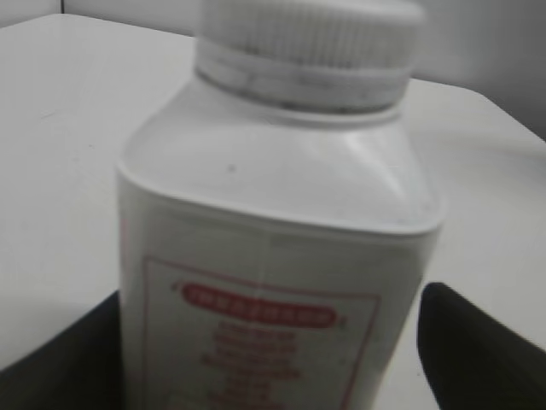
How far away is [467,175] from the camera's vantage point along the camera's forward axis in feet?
1.08

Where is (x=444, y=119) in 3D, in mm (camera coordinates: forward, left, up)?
(444, -180, 75)

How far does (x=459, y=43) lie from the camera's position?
562 millimetres

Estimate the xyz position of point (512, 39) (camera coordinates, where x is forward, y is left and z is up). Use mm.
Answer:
(557, -315, 199)

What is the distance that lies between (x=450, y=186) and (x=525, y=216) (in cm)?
5.1

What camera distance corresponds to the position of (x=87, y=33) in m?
0.48

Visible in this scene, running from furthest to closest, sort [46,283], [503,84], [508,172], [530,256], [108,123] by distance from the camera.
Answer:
[503,84] → [508,172] → [108,123] → [530,256] → [46,283]

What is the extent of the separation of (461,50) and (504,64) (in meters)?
0.06

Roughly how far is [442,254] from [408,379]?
0.09m

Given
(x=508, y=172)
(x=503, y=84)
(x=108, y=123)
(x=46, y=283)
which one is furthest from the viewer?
(x=503, y=84)

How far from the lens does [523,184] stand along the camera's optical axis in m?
0.33

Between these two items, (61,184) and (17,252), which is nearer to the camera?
(17,252)

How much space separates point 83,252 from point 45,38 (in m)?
0.35

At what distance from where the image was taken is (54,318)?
150 mm

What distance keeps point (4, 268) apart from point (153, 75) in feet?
0.89

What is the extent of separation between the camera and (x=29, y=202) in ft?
0.67

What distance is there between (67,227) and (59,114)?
0.13 metres

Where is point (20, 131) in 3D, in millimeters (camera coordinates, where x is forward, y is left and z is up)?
(262, 156, 37)

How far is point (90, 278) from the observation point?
16.9cm

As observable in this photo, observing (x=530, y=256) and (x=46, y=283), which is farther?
(x=530, y=256)

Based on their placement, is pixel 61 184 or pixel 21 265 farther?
pixel 61 184

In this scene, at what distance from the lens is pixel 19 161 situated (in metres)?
0.23

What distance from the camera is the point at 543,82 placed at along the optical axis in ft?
1.91
